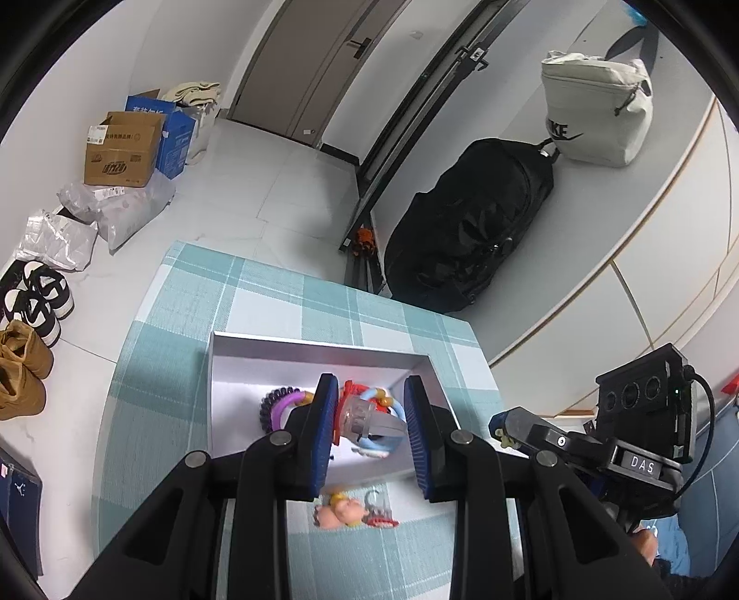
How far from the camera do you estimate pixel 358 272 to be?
3.657 feet

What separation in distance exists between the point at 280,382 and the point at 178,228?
0.93 meters

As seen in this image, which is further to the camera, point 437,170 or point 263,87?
point 263,87

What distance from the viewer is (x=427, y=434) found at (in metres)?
0.08

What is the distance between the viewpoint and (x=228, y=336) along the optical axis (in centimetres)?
16.2

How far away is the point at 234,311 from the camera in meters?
0.25

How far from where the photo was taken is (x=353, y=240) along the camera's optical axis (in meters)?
1.18

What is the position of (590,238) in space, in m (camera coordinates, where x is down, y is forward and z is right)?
(-0.137, 0.384, 0.399)

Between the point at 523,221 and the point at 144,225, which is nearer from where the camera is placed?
the point at 523,221

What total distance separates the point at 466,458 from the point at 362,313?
28.0 centimetres

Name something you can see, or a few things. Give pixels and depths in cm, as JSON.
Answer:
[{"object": "grey rectangular cardboard box", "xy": [318, 347], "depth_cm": 19.8}, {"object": "checked woven cloth", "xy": [193, 303], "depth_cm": 22.6}, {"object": "open grey box", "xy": [221, 368], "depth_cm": 18.4}, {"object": "small figurine charm", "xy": [340, 509], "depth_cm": 16.1}]

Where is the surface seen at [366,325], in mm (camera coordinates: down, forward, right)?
(12, 335, -2)

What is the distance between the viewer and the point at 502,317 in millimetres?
550

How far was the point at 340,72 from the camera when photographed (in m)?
1.60

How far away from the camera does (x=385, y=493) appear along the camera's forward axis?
203 mm

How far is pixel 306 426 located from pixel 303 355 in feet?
0.39

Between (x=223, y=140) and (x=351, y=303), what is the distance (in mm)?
1839

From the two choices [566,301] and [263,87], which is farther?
[263,87]
